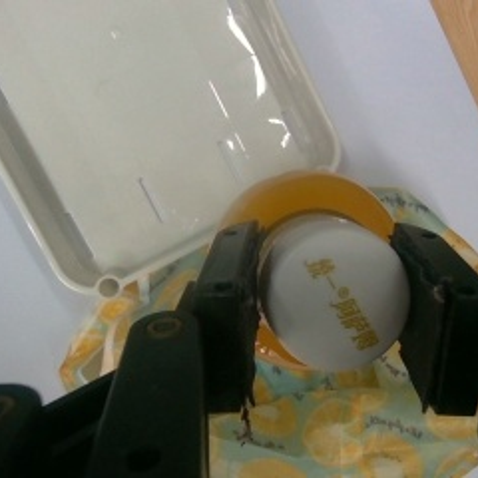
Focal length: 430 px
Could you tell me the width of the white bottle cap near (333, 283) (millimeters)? 30 millimeters
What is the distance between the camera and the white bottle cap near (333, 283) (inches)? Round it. 3 inches
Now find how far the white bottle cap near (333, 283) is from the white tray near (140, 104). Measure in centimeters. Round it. 27 centimeters
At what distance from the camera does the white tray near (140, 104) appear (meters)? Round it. 0.31 meters
